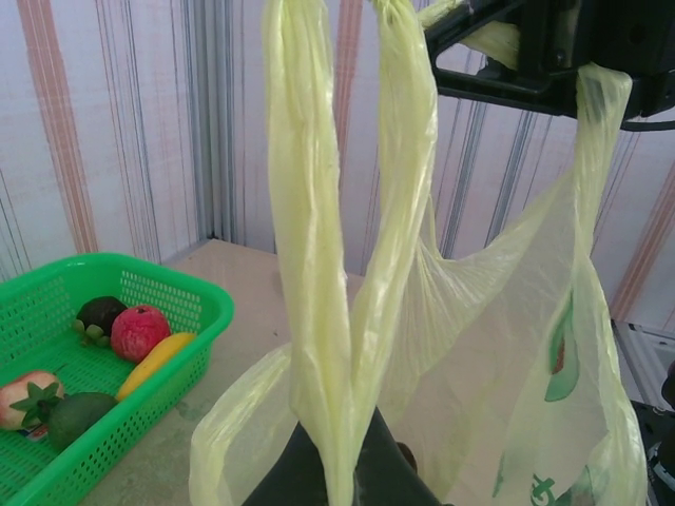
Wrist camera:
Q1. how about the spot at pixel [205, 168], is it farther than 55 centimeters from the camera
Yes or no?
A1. yes

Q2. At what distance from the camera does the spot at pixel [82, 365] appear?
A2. That's 49.8 centimeters.

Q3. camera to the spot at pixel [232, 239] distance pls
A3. I'd say 89.3 centimeters.

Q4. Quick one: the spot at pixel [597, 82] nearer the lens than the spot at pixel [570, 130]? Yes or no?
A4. yes

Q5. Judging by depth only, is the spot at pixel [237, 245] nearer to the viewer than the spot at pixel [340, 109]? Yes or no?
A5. no

